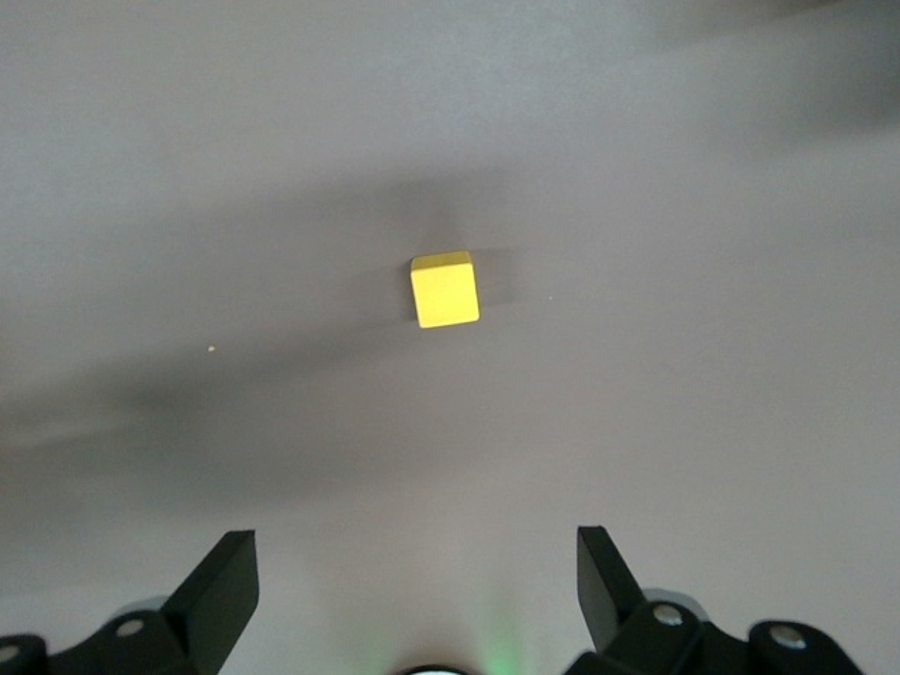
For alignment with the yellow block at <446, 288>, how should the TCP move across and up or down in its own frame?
Move 0.8 cm to the right and 6.8 cm up.
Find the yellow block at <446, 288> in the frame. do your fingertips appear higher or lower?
The fingertips are lower in the frame.
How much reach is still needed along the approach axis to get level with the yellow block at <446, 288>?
Close to 28.5 cm.
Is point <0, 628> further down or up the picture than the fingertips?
In the picture, point <0, 628> appears further down.
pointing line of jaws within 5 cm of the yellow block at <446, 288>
no
